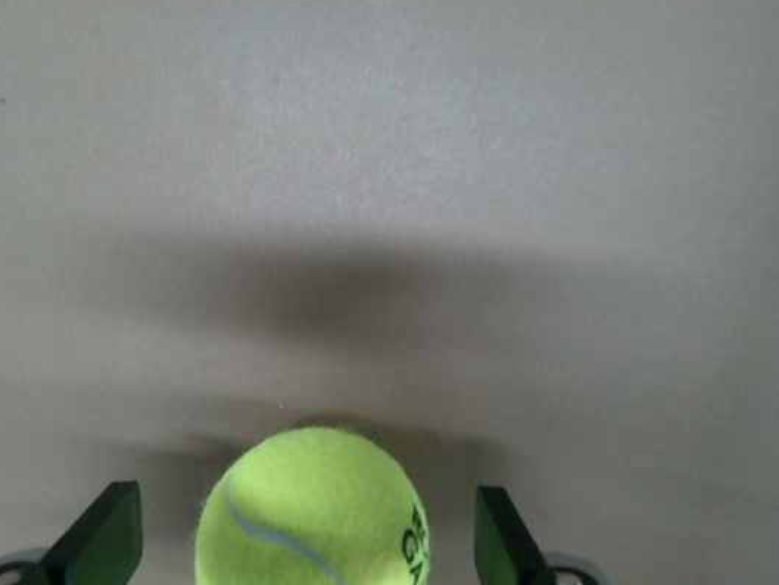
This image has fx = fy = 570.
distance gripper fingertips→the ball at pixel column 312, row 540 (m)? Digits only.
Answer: 0.021
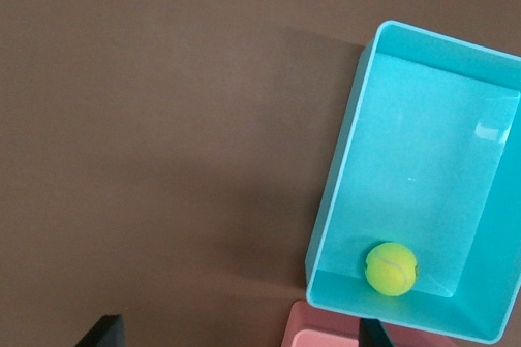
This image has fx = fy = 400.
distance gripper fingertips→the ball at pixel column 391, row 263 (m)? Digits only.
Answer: 0.374
